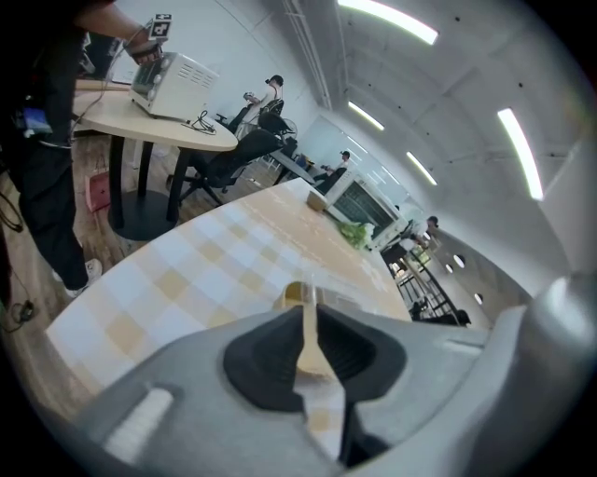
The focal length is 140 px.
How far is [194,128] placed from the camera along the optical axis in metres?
0.454

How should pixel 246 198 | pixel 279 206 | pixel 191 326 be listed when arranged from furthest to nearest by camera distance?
pixel 279 206
pixel 246 198
pixel 191 326

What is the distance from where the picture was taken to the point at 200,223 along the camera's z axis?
195 millimetres

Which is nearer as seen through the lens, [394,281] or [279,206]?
[279,206]

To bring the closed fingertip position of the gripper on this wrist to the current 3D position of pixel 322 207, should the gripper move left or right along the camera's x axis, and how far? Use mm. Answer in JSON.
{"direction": "right", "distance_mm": 74}

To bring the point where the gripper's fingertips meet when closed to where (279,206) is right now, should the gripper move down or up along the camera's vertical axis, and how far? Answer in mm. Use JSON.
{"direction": "up", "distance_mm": 146}

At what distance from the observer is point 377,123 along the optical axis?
2.933m

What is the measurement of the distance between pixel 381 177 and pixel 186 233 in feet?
17.475

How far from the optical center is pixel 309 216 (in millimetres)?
542

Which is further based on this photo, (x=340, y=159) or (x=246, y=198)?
(x=340, y=159)

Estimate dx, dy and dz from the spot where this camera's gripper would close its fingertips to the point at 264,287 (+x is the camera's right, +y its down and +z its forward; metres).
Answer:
(-0.068, 0.024, 0.089)

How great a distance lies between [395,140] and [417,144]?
2.490 feet

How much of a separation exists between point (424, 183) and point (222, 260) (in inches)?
234.85

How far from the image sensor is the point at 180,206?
990mm

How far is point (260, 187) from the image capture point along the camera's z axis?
2.277m

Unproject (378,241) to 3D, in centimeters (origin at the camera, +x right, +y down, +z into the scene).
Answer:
(41.9, 3.5, 75.0)

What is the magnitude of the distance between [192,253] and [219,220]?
90mm

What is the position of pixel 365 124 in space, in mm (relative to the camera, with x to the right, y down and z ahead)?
(2014, -3732, 3763)

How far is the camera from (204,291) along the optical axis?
5.43 inches

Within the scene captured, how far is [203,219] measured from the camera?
20.4cm

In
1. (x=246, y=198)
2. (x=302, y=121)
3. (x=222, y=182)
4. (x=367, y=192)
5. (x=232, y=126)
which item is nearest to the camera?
(x=246, y=198)

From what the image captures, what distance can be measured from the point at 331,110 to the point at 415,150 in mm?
3127

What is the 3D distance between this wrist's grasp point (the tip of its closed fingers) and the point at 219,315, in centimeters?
11.2

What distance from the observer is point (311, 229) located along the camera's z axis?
0.465m

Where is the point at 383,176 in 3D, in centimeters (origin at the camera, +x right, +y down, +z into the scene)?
(268.9, -202.0, 422.7)

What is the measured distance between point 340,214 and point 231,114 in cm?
314.1

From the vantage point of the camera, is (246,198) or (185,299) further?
(246,198)
